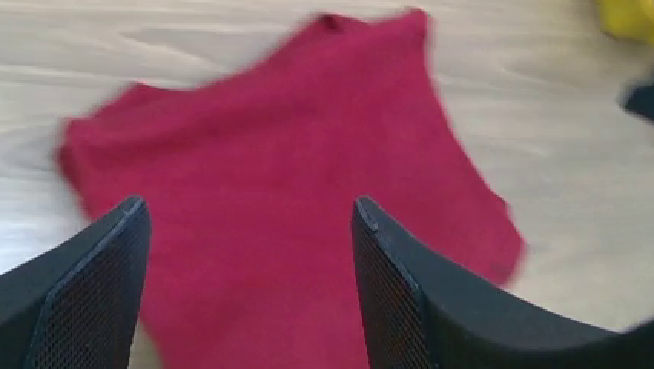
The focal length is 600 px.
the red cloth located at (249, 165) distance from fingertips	20.6cm.
